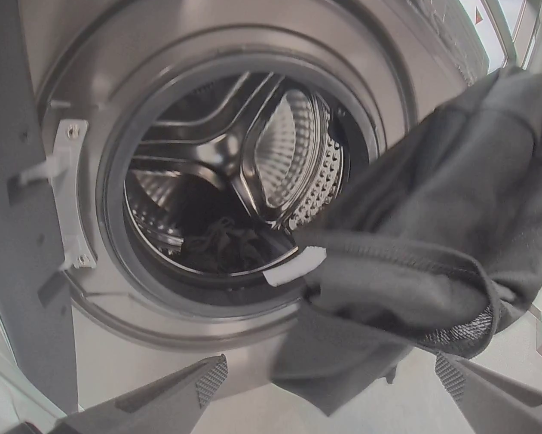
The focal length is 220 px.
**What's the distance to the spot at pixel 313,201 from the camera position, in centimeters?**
56.9 cm, roughly.

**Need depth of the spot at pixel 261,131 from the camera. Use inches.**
Maybe 19.3 in.

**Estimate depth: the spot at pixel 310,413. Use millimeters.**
I'd say 416 mm.

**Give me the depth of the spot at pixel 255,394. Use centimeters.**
That's 44.7 cm.

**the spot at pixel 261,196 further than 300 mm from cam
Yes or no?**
yes

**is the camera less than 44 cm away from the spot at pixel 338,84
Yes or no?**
yes

